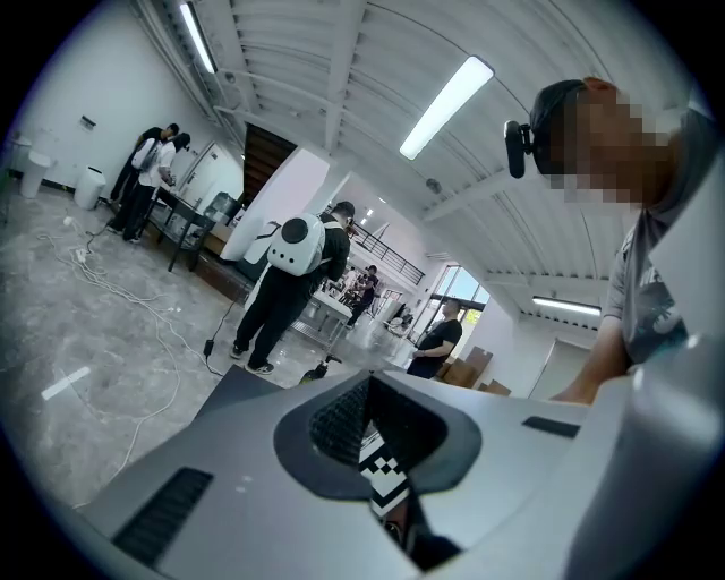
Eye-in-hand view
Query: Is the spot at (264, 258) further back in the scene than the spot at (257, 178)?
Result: no
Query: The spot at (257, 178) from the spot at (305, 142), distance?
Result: Straight line: 178cm.
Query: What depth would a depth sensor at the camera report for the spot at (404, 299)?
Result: 500cm.
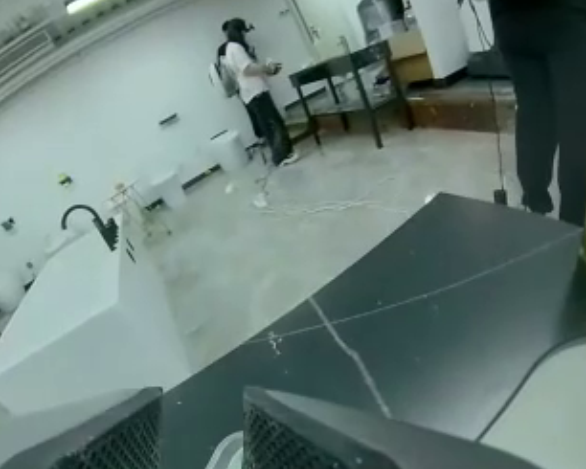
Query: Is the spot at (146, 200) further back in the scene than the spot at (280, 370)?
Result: yes
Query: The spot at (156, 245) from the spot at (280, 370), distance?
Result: Straight line: 288cm.
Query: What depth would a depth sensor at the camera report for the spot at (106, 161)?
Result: 341cm.
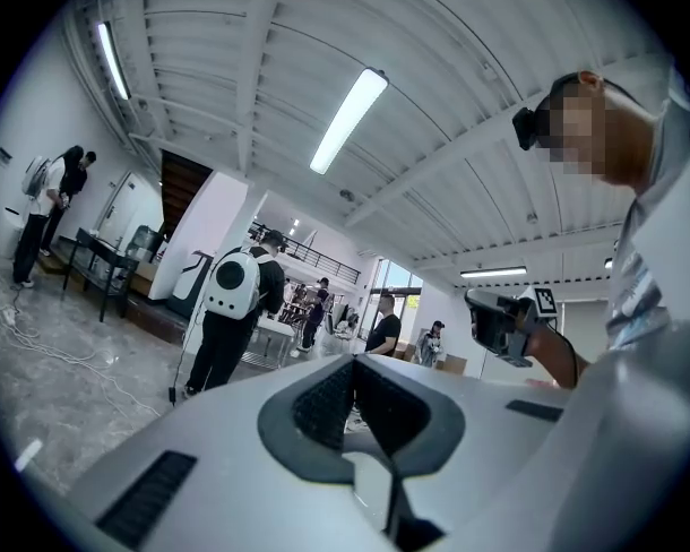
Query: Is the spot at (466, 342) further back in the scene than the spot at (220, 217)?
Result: yes
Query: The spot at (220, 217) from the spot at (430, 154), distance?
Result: Straight line: 344cm.
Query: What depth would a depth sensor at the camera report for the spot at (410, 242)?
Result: 314cm.
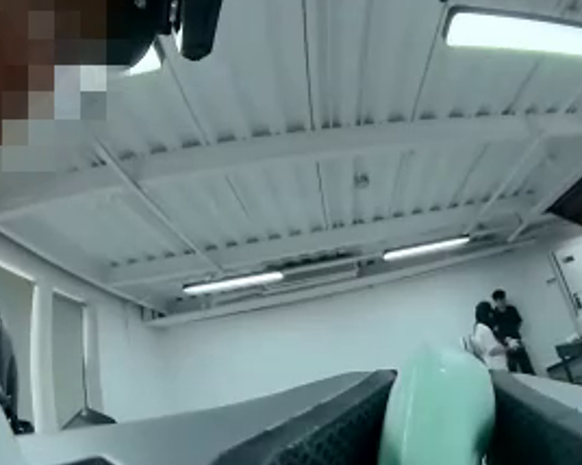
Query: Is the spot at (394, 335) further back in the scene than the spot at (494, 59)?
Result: yes
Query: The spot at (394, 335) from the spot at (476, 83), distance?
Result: Straight line: 379cm.
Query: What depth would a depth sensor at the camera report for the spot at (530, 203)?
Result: 347cm.
